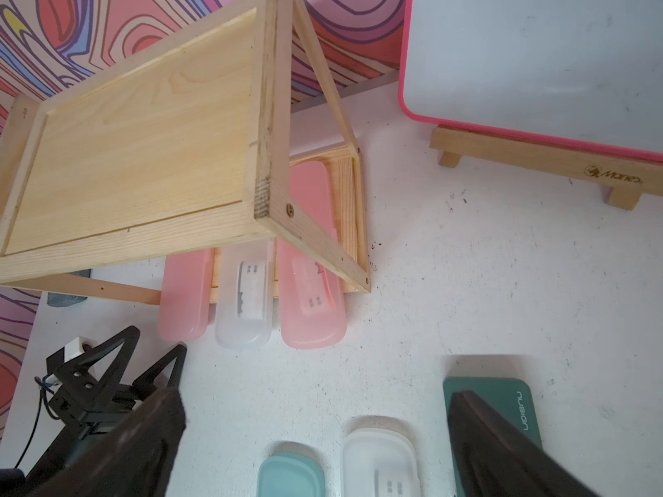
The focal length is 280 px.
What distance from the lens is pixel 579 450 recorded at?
24.2 centimetres

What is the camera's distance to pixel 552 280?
0.919 feet

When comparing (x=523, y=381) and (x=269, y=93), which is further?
(x=523, y=381)

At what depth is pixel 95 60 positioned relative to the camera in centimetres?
41.6

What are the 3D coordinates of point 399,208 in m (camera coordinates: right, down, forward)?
(0.083, -0.047, 0.350)

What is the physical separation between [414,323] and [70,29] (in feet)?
1.949

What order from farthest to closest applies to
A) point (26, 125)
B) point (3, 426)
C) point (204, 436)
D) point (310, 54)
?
point (3, 426) → point (204, 436) → point (26, 125) → point (310, 54)

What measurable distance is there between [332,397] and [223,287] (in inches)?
7.35

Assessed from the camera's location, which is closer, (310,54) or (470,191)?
(310,54)

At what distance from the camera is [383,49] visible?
1.308 feet

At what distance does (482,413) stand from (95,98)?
35.4 cm

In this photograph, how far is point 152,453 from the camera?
77 millimetres

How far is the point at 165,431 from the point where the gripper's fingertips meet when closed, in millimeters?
49

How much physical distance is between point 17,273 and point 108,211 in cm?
10.2

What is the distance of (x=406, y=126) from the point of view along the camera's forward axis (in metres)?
0.377

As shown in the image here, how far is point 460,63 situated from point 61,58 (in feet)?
1.879

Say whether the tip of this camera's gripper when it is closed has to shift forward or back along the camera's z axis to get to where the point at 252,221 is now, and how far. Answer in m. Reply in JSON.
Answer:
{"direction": "forward", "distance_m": 0.051}

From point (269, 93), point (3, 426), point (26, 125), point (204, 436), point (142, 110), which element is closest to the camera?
point (269, 93)

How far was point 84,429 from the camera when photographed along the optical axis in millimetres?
274

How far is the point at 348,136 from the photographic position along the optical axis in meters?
0.328

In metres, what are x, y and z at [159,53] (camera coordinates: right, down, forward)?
(-0.144, -0.152, 0.225)

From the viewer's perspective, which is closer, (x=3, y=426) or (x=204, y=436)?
(x=204, y=436)

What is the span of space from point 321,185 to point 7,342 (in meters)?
0.705

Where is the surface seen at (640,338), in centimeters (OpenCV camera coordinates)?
(26.2, 7.2, 24.9)

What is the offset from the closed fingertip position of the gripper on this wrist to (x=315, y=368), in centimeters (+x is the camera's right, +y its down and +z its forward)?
(-1.6, 8.3, 23.5)

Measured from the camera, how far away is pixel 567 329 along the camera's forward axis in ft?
0.873

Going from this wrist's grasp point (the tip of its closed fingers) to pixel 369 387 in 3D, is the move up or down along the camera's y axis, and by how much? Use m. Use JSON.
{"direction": "down", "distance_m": 0.091}
